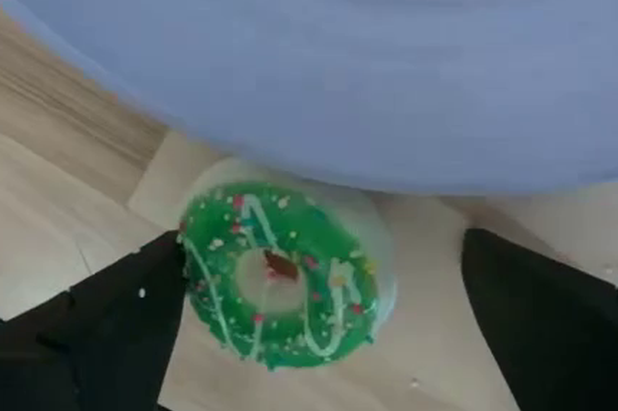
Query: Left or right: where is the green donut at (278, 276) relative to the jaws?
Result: It's left for the green donut at (278, 276).
